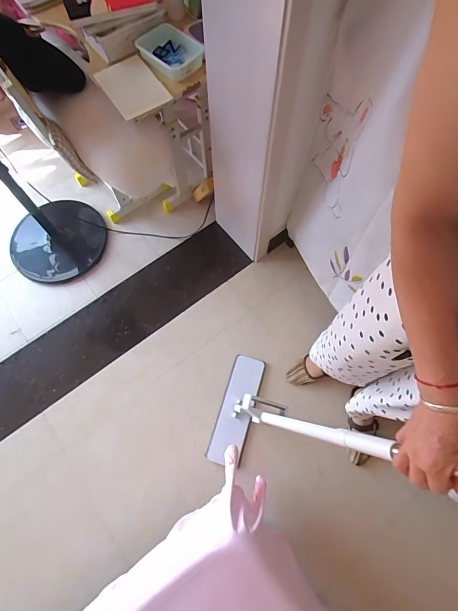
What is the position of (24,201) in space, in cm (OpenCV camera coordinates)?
(-72.7, -37.1, 124.0)

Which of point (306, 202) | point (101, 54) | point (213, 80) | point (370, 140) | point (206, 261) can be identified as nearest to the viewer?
point (370, 140)

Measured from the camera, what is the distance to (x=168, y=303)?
4.309 feet

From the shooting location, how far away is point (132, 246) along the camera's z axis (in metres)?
1.44

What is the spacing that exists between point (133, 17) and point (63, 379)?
1.11m

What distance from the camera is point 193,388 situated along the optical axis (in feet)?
3.97

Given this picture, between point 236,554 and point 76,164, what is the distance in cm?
110.3

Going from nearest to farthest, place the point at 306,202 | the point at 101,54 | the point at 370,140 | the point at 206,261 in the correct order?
the point at 370,140 → the point at 101,54 → the point at 306,202 → the point at 206,261

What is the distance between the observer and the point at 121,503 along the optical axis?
1.07m

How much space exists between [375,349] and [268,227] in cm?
71.9

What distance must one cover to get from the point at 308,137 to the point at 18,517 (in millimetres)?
1410

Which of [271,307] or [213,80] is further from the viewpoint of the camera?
[271,307]

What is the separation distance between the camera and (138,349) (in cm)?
124.4

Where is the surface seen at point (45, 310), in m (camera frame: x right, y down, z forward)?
(-0.703, 0.018, 1.339)

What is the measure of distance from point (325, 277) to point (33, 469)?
1.11 metres

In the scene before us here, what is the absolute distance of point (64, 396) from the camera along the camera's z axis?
119.7cm

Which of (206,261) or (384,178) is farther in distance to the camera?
(206,261)

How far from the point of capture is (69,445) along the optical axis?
112.1cm

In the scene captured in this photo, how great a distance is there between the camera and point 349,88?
2.424 feet

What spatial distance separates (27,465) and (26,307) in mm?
573

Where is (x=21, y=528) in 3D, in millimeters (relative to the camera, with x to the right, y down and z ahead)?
(-621, 666, 1042)

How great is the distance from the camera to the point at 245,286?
1336 mm

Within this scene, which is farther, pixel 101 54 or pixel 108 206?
pixel 108 206
